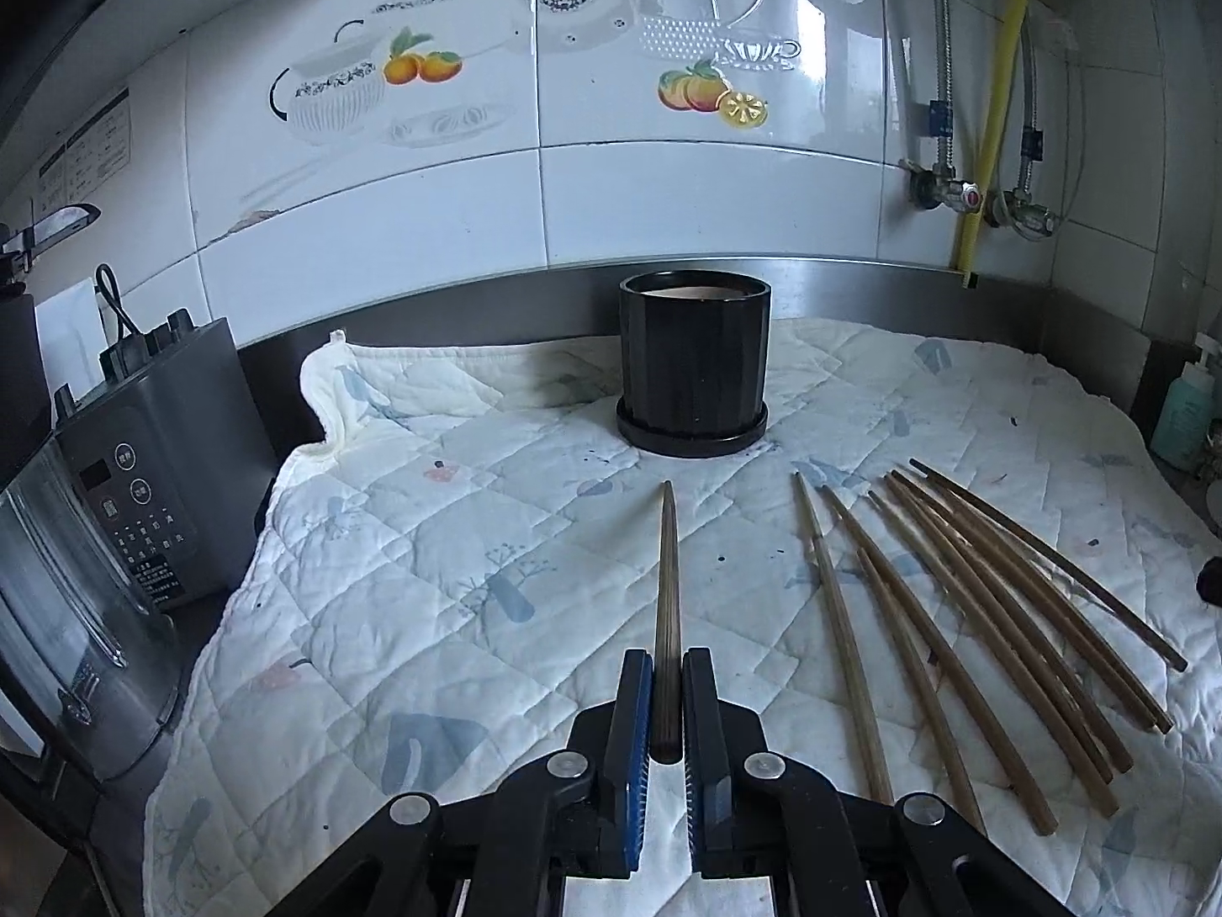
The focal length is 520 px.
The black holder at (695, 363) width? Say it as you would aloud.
ten centimetres
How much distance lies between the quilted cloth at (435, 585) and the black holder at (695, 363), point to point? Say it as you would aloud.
twenty centimetres
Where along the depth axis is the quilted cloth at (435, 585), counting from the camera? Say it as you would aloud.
twenty-five centimetres
